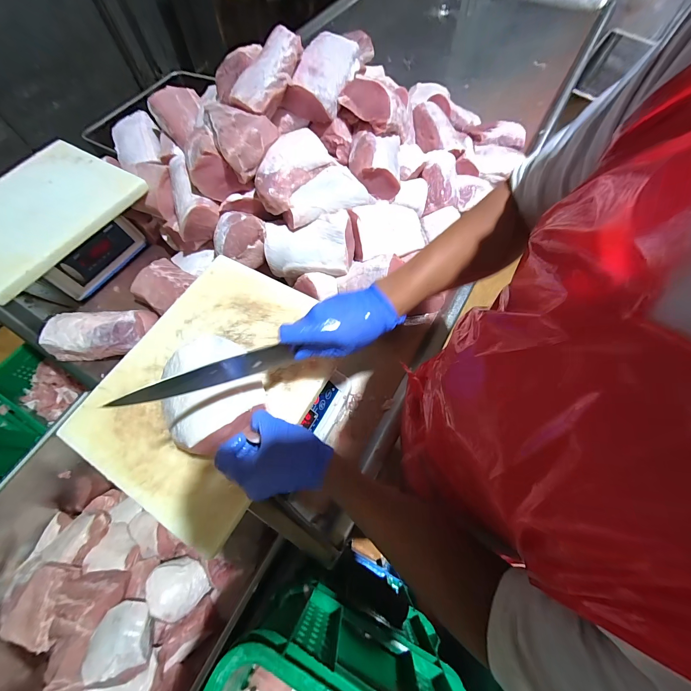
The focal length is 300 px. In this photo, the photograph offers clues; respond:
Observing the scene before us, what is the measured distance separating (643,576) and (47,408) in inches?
60.53

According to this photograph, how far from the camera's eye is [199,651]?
728 mm

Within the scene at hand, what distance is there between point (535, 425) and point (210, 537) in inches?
15.22

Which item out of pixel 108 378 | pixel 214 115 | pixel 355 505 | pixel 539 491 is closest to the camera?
pixel 539 491

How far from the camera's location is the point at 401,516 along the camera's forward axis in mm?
330

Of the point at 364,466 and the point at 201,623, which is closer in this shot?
the point at 364,466

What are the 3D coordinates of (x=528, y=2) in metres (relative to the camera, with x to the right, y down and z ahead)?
(0.909, -1.710, 1.492)

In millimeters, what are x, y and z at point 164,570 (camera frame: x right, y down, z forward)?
(-465, 577, 758)

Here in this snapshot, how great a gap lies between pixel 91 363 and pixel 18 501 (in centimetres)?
57.2

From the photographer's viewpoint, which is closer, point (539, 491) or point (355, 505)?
point (539, 491)

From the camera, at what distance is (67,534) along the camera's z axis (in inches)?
33.21

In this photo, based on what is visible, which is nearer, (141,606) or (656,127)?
(656,127)

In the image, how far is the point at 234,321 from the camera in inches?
19.74

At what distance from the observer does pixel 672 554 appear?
110 mm

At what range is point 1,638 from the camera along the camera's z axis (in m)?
0.700

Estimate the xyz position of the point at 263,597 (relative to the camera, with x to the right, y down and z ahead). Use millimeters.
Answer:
(-208, 638, 748)

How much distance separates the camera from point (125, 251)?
0.784m

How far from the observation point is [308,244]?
0.610 metres

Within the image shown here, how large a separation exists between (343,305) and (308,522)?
0.378 m

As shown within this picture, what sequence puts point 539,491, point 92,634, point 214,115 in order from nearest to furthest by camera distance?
point 539,491
point 214,115
point 92,634

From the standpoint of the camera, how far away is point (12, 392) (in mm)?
1165

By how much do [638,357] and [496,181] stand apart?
2.813 ft

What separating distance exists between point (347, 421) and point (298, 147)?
1.853ft
